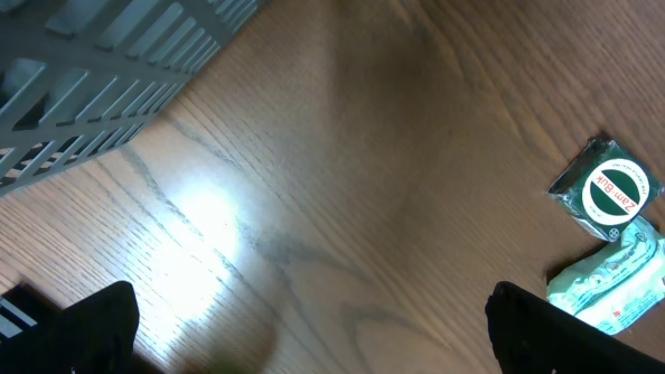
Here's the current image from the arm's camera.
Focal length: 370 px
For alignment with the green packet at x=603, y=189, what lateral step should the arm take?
244 millimeters right or so.
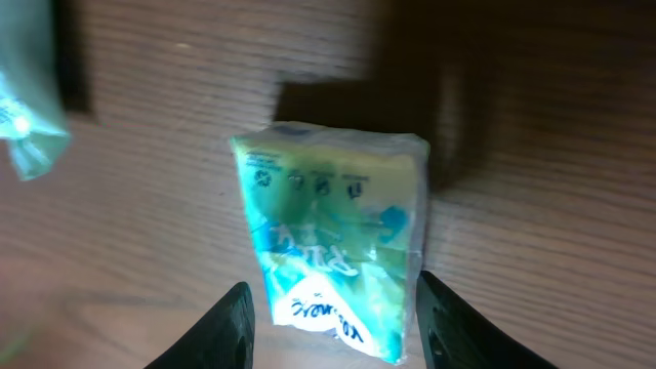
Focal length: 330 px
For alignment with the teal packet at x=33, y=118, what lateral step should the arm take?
95 millimeters left or so.
